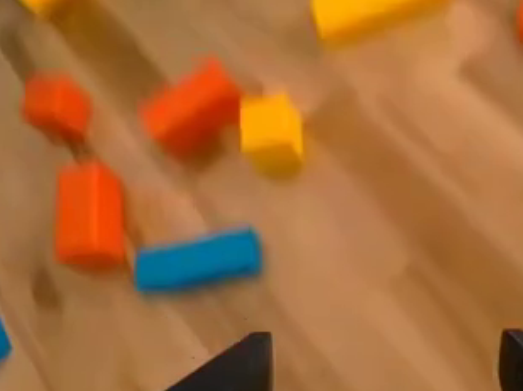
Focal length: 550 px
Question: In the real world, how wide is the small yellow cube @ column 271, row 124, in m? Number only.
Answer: 0.036

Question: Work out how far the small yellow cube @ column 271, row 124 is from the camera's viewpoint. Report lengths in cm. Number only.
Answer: 32.3

